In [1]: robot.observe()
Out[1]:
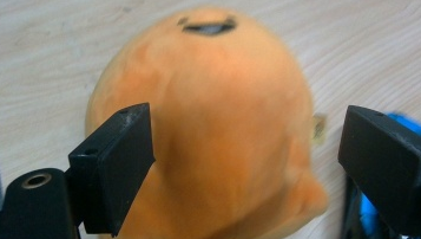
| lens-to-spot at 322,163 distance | 195 mm |
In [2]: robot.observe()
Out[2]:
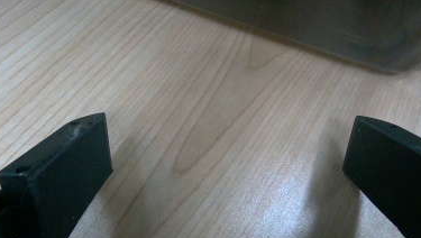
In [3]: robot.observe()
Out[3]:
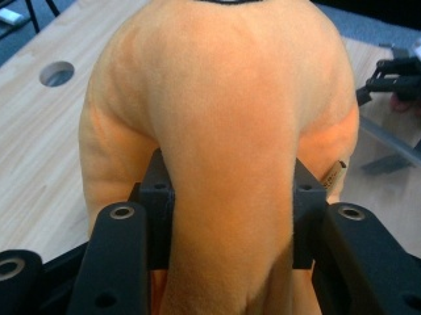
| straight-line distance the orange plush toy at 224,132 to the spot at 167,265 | 42 mm |
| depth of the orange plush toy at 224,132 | 76 mm |
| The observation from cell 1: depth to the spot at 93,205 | 68 mm |
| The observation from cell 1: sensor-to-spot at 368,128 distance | 81 mm |
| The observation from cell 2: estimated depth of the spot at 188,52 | 120 mm |
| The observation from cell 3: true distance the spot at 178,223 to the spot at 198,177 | 14 mm |
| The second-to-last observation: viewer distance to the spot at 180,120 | 105 mm |
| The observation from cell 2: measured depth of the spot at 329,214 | 91 mm |
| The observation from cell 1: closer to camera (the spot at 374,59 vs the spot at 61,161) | The spot at 61,161 |
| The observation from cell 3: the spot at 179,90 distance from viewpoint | 79 mm |
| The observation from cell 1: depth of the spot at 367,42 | 248 mm |
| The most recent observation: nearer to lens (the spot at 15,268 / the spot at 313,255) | The spot at 15,268 |
